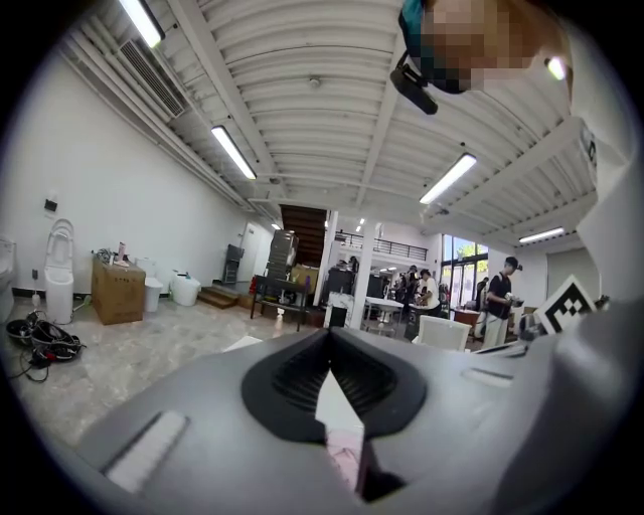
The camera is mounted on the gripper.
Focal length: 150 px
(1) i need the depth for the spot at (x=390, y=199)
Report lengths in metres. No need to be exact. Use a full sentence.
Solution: Looking through the camera, the spot at (x=390, y=199) is about 2.96 metres away.
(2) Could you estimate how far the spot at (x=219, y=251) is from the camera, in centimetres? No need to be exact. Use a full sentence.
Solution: Relative to the camera, the spot at (x=219, y=251) sits at a depth of 350 centimetres.
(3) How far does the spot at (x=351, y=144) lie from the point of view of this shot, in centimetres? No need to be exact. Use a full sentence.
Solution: The spot at (x=351, y=144) lies at roughly 178 centimetres from the camera.
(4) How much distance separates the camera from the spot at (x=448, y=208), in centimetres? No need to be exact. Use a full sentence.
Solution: Looking through the camera, the spot at (x=448, y=208) is about 247 centimetres away.
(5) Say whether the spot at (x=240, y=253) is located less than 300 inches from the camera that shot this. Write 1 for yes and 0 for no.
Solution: 1
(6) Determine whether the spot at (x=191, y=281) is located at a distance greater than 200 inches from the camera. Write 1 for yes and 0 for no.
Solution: 0
